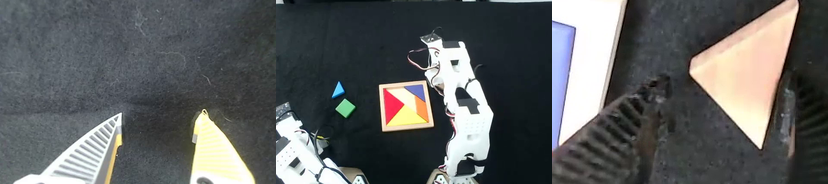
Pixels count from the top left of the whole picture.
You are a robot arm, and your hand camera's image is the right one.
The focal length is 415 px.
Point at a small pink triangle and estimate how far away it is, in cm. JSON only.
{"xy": [748, 67], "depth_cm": 11.9}
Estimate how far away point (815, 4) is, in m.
0.112
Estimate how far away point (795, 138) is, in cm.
10.0
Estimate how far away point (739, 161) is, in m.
0.144
